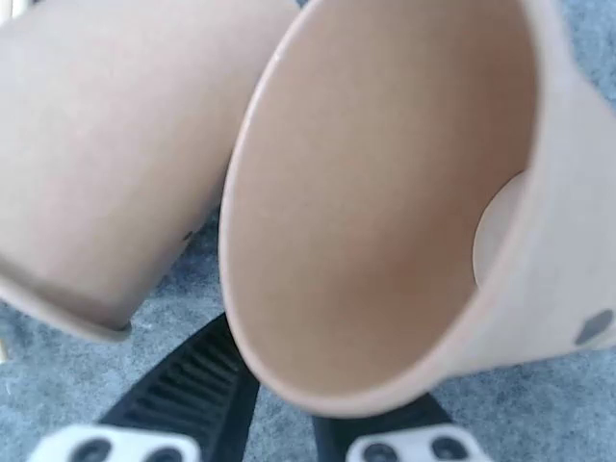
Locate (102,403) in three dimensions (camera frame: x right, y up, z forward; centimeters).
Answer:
(-6.7, -5.4, 13.6)

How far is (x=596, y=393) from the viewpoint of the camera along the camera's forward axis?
0.138 meters

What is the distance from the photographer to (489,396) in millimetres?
137

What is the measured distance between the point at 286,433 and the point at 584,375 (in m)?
0.096

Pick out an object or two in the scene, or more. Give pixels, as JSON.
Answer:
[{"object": "cup", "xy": [385, 192]}]

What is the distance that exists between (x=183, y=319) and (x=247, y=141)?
65mm

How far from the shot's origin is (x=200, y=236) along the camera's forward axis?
0.471 feet

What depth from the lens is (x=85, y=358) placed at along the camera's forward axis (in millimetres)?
137

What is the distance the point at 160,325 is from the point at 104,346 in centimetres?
1.8

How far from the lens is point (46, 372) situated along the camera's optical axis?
0.447 feet

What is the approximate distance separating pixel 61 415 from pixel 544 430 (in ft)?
0.494

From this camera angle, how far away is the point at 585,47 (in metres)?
0.149

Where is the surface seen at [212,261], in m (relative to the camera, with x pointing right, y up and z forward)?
(-0.034, -0.010, 0.141)

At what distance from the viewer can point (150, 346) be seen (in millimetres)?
137

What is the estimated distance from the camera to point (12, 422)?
0.134m
